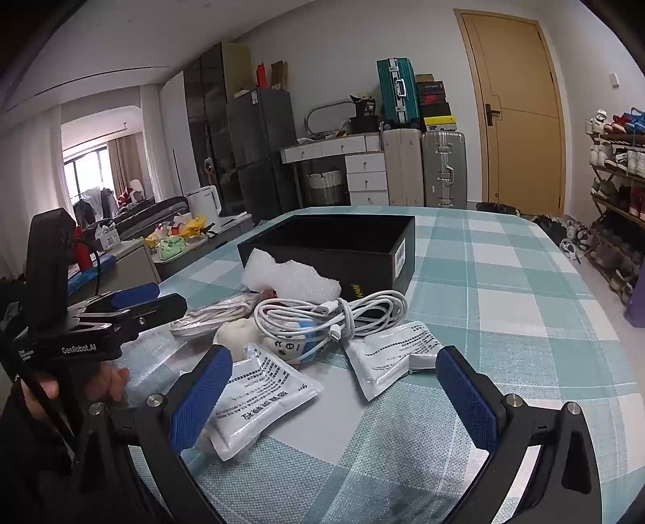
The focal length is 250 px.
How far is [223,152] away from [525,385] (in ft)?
10.134

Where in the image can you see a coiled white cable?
(331, 311)

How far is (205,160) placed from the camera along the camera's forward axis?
8.231ft

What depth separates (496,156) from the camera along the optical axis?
5.600 ft

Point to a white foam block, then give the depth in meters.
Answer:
[288,273], 0.213 meters

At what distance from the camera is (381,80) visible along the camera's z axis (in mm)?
1454

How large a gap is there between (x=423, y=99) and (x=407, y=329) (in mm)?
2060

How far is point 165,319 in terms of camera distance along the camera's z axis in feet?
0.472

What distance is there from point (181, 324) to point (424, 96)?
2.154 meters

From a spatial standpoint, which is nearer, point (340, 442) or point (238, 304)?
point (340, 442)

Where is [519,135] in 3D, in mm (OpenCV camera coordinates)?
(1676, -1310, 1481)

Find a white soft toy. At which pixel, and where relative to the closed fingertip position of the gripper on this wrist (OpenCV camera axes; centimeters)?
[237, 333], offset (-8.0, 0.8, 5.8)

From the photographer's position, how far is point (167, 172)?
276.2 centimetres

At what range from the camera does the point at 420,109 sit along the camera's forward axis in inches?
60.37

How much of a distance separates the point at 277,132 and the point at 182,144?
1537 mm

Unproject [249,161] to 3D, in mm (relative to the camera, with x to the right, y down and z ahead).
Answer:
(-878, -1222, 2241)

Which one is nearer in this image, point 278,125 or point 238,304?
point 238,304

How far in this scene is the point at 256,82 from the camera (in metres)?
2.095

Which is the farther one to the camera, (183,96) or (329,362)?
(183,96)

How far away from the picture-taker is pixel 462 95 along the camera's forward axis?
1.537m

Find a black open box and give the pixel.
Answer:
(335, 246)
